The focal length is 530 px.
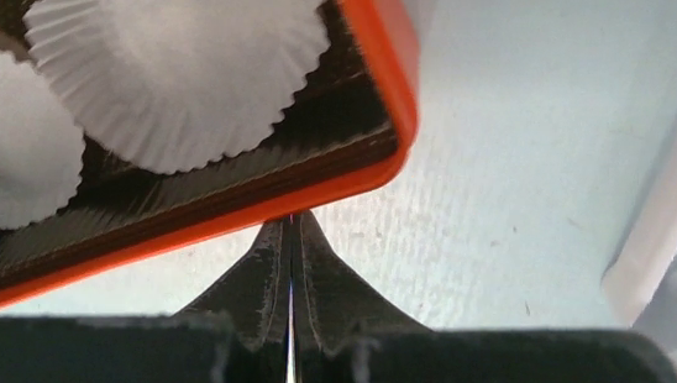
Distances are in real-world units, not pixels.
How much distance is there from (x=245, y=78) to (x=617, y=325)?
0.162 metres

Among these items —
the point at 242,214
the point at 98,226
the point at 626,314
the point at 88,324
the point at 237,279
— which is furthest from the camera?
the point at 626,314

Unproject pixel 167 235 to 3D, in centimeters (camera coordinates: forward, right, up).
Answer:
(14.5, -4.7, -1.2)

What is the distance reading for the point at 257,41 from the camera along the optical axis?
0.472ft

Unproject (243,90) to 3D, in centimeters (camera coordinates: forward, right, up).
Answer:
(14.9, -2.7, 2.9)

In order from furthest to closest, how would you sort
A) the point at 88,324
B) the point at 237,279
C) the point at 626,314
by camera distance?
the point at 626,314
the point at 237,279
the point at 88,324

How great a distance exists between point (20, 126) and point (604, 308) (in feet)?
0.695

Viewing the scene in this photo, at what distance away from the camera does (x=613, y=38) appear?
15.3 cm

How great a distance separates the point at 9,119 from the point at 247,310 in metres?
0.127

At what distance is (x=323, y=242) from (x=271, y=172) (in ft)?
0.115

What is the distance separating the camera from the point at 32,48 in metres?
0.147

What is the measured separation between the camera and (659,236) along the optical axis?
7.25 inches

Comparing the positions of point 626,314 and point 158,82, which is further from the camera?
point 626,314

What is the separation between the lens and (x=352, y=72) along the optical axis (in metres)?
0.148

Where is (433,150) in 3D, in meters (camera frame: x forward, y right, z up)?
(0.178, 0.031, 0.014)

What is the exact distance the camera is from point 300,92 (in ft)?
0.492

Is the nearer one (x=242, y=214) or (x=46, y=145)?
(x=242, y=214)

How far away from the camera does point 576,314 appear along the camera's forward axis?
0.207 m

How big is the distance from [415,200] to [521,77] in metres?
0.054

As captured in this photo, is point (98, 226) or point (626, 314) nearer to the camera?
point (98, 226)

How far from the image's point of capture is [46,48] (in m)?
0.147

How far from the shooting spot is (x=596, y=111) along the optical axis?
0.540ft

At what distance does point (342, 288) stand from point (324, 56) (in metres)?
0.077
